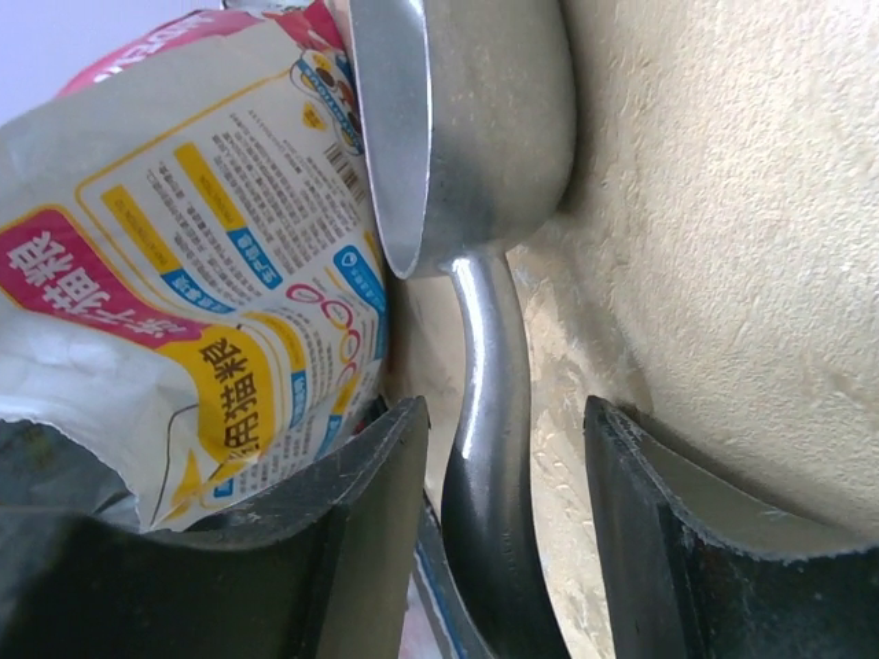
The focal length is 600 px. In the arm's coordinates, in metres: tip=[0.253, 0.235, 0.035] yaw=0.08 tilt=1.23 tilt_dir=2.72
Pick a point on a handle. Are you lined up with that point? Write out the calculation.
Handle: at (489, 534)
Where the gripper would land, going straight down: (596, 423)
Error right in the image ≈ 0.025 m (measured parallel to the ground, though from here the point appears left of the landing spot)
Error up in the image ≈ -0.006 m
Image right, in the arm's axes = (cos(yaw), sin(yaw)) = (cos(0.08), sin(0.08)) = (0.997, 0.080)
Image up, in the arm's axes = (-sin(yaw), cos(yaw)) = (-0.080, 0.997)
Move = error right × image right + error up × image up = 0.025 × (0.997, 0.080) + (-0.006) × (-0.080, 0.997) = (0.025, -0.004) m
New position = tip + move = (0.253, 0.235) + (0.025, -0.004) = (0.278, 0.231) m
Length of the move = √(0.025² + (-0.004)²) = 0.025 m
Lined up (within 0.02 m)? 0.025 ≥ 0.02, so no
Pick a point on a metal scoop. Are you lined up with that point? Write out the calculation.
Metal scoop: at (460, 61)
Where the gripper would land, going straight down: (596, 423)
Error right in the image ≈ 0.004 m
Error up in the image ≈ 0.086 m
Image right, in the arm's axes = (cos(yaw), sin(yaw)) = (cos(0.08), sin(0.08)) = (0.997, 0.080)
Image up, in the arm's axes = (-sin(yaw), cos(yaw)) = (-0.080, 0.997)
Move = error right × image right + error up × image up = 0.004 × (0.997, 0.080) + 0.086 × (-0.080, 0.997) = (-0.003, 0.086) m
New position = tip + move = (0.253, 0.235) + (-0.003, 0.086) = (0.250, 0.321) m
Length of the move = √((-0.003)² + 0.086²) = 0.086 m
Lined up (within 0.02 m)? 0.086 ≥ 0.02, so no
